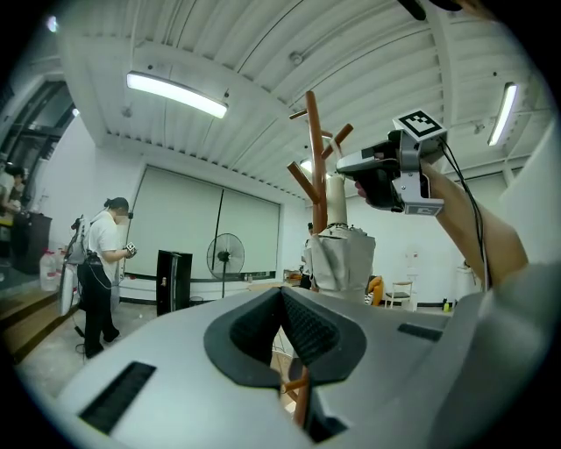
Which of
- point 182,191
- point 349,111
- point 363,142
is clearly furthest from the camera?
point 182,191

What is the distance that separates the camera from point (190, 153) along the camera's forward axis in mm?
2929

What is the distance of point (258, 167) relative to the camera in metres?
3.653

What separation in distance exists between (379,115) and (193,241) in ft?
16.790

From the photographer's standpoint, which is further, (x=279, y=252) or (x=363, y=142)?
(x=279, y=252)

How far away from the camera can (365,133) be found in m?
2.108

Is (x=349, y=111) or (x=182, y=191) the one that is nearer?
(x=349, y=111)

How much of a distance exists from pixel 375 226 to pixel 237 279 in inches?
184.59

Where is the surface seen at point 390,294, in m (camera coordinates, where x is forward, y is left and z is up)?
(2.522, -2.698, -1.776)

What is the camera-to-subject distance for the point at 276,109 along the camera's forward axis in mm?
1687

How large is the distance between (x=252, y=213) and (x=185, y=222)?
2136 mm

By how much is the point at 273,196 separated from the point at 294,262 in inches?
108.87

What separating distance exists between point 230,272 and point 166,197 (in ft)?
8.662

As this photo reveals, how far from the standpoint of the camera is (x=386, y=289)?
2959 mm

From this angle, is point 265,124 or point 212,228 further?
point 212,228

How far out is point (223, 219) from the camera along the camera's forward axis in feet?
12.752

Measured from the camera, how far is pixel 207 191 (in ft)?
11.844

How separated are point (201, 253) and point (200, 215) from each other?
1104 millimetres

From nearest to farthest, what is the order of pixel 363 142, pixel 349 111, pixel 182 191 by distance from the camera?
1. pixel 349 111
2. pixel 363 142
3. pixel 182 191

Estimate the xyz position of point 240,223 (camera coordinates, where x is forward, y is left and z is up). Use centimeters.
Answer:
(425.0, 136.9, -0.2)

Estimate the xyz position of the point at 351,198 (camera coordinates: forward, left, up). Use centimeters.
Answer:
(435.4, -247.6, 87.2)

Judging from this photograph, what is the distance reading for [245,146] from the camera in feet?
9.151

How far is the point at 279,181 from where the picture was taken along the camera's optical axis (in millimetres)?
4392
